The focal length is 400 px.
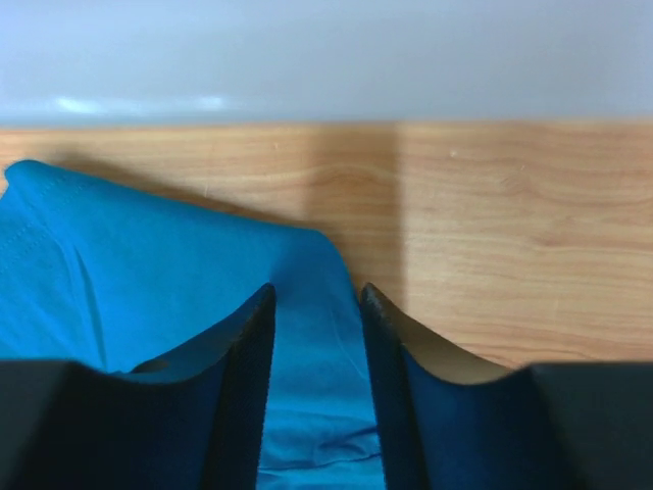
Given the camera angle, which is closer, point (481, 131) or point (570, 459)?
point (570, 459)

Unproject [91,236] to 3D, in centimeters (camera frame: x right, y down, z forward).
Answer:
(-8.5, -0.3, 14.4)

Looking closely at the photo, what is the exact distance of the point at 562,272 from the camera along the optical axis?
0.484 feet

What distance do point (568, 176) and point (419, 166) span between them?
5.3 cm

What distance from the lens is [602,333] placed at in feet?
0.503

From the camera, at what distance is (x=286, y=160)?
0.463ft

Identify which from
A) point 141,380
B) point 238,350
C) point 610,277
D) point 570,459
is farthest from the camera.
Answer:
point 610,277

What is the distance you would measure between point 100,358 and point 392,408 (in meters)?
0.134

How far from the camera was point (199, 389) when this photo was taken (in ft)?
0.197

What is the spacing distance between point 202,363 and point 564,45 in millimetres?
143

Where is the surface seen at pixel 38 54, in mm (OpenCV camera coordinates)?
(-98, -65, 135)

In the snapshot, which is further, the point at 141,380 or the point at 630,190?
the point at 630,190

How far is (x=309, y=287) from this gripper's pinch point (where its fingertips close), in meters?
0.005

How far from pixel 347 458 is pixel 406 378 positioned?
0.391 feet

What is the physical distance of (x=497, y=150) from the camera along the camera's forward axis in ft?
0.448

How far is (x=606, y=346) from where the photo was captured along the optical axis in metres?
0.155

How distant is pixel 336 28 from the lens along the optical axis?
128 millimetres

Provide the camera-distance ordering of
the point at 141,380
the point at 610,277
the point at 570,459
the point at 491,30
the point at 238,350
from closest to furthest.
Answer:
the point at 570,459 → the point at 141,380 → the point at 238,350 → the point at 491,30 → the point at 610,277

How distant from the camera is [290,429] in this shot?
170mm

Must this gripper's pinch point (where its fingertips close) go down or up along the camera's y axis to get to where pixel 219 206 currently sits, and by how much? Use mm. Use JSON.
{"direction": "up", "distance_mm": 34}

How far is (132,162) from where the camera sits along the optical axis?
0.144m

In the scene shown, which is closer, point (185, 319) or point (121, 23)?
point (121, 23)

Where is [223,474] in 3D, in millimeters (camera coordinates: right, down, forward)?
(-19, 44, 75)

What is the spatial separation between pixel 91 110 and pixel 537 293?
0.178 metres

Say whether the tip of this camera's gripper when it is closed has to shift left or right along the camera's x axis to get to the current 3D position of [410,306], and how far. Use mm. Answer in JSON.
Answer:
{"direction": "right", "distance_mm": 36}

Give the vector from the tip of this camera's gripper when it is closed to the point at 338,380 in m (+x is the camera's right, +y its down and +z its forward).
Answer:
(0.008, 0.036, 0.013)

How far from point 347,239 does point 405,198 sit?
2.6cm
